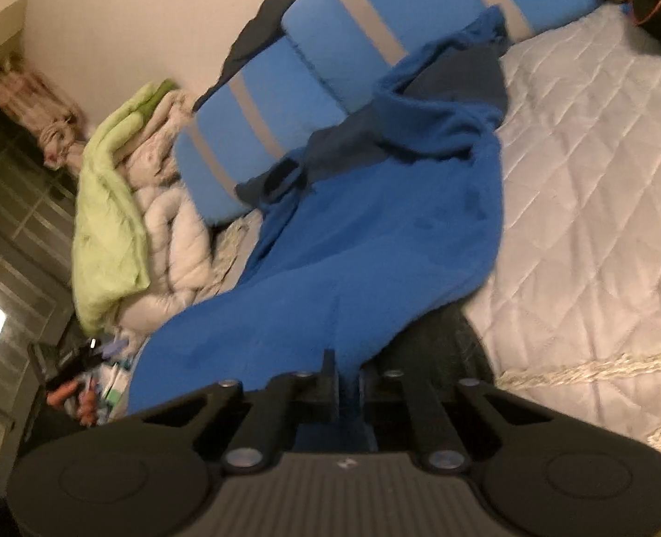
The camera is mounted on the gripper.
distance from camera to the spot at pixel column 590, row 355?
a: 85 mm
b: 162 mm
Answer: b
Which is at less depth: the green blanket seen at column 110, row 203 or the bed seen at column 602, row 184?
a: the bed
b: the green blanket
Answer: a
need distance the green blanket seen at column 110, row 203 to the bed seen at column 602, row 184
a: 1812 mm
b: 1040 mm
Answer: b
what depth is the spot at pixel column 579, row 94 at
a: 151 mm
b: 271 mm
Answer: b
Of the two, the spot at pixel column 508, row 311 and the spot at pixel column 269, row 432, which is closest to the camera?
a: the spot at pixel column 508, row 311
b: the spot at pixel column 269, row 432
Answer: b
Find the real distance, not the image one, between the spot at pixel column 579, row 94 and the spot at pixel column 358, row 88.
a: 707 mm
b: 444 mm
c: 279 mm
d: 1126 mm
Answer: b
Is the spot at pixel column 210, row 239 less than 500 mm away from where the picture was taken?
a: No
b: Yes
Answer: a
